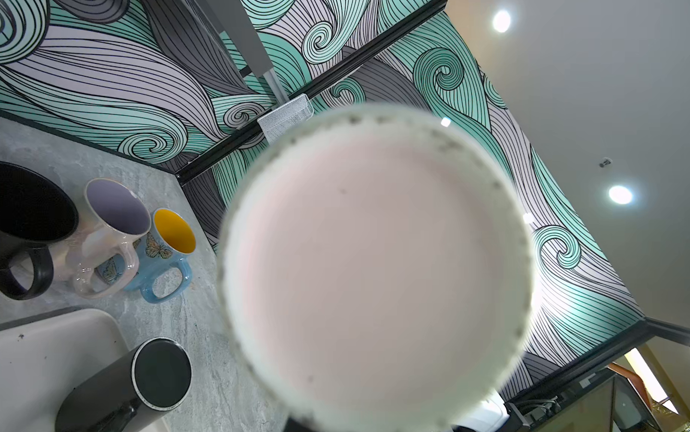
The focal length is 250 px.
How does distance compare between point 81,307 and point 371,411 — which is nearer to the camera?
point 371,411

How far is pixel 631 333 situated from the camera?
2.202 ft

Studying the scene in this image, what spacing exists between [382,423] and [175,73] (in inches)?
26.45

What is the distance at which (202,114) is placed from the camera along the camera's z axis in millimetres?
662

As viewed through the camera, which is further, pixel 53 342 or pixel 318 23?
pixel 318 23

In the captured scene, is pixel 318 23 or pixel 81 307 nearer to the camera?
pixel 81 307

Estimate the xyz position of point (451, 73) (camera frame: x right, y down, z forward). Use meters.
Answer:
(0.327, -0.406, 0.786)

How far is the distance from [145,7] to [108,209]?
31.1cm

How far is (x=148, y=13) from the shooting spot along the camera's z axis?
422 mm

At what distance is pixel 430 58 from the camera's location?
794 mm

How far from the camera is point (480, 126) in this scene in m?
0.766

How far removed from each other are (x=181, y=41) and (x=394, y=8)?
561mm

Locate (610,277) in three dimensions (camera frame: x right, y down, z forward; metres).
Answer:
(0.741, 0.161, 0.702)

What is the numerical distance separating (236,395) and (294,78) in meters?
0.744

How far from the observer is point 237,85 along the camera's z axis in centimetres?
64.5

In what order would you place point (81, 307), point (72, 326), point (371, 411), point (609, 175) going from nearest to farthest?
point (371, 411)
point (72, 326)
point (81, 307)
point (609, 175)

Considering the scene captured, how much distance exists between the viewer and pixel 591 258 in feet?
2.328

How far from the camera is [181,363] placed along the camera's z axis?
0.314 meters

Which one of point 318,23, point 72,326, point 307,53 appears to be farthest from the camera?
point 307,53

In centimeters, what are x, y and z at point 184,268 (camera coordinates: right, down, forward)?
(-26.2, 8.0, 40.9)

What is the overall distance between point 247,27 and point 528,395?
997 mm

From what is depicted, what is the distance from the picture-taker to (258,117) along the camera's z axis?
78.8cm

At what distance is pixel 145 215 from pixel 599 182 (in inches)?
95.09
